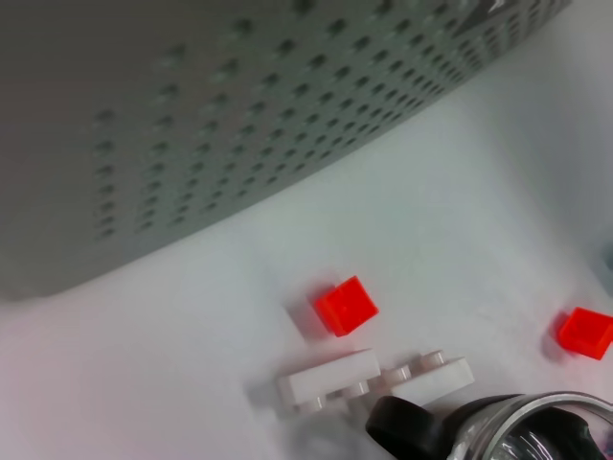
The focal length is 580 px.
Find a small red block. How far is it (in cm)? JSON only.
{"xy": [346, 307], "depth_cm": 20.6}
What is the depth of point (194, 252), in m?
0.205
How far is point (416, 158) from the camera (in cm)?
24.2
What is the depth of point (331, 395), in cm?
20.4
